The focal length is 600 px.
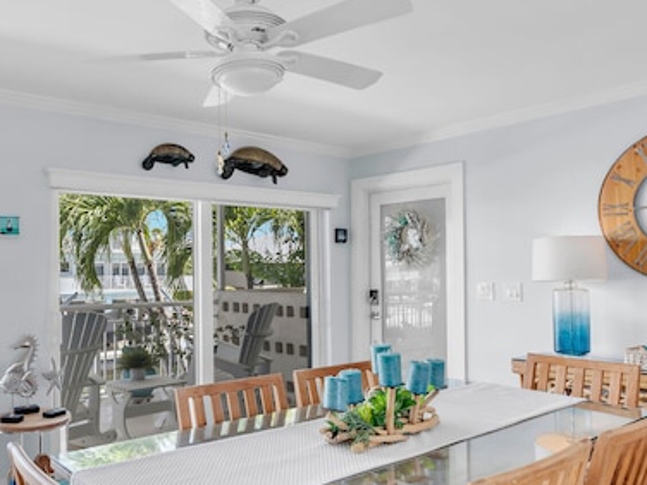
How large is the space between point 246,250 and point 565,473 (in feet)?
11.1

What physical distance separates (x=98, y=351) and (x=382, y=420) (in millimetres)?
2381

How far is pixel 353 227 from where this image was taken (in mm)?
5065

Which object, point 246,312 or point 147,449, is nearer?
point 147,449

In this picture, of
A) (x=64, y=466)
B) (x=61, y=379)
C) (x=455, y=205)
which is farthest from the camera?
(x=455, y=205)

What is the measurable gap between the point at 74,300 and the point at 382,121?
235 centimetres

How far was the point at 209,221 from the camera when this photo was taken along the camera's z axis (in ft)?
13.9

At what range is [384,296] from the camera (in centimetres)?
498

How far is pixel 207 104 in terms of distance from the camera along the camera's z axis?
2.54 m

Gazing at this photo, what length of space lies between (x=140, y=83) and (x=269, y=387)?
5.83 ft

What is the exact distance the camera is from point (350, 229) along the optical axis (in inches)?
200

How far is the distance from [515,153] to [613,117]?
60 cm

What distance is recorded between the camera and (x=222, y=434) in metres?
2.04

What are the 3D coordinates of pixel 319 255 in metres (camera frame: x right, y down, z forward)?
(-0.05, 0.11, 4.96)

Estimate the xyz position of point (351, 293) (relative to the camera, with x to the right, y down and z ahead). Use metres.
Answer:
(0.22, 0.42, 5.04)

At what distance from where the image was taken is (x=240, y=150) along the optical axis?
14.2ft

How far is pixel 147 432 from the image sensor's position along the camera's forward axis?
3.97m

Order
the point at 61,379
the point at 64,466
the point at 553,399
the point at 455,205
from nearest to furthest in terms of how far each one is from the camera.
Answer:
the point at 64,466 < the point at 553,399 < the point at 61,379 < the point at 455,205

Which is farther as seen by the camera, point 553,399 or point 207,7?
point 553,399

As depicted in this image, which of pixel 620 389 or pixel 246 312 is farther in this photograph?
pixel 246 312

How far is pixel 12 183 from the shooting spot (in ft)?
10.6

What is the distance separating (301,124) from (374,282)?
1498 mm

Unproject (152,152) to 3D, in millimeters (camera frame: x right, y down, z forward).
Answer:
(-1108, -584, 3816)
